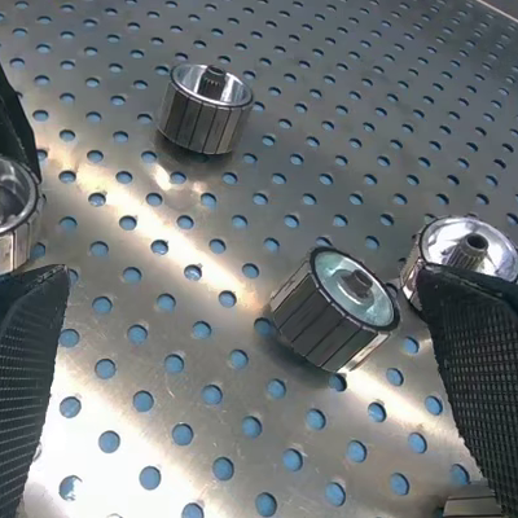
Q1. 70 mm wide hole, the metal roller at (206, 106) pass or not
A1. Yes.

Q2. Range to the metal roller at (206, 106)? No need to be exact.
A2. Approx. 208 mm.

